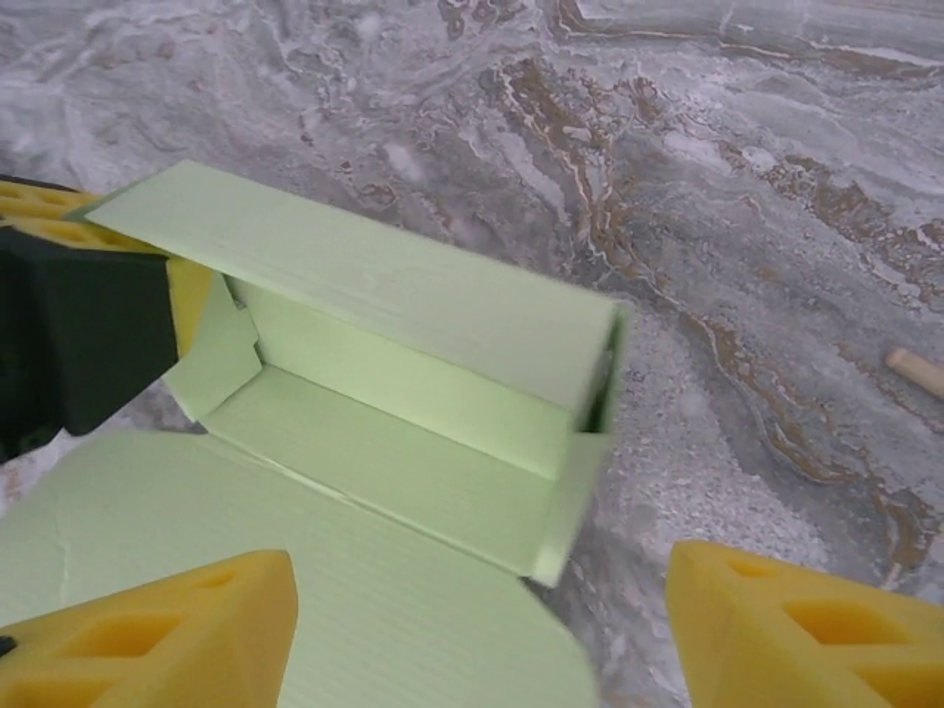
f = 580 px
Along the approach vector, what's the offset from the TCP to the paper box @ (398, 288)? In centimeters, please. 7 cm
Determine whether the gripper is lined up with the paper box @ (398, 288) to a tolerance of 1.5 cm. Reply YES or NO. NO
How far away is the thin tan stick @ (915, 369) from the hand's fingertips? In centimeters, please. 24 cm
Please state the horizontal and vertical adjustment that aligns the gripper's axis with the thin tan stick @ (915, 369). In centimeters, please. 18 cm right, 4 cm down
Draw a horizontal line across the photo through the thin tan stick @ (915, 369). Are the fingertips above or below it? below
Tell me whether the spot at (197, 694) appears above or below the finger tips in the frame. below
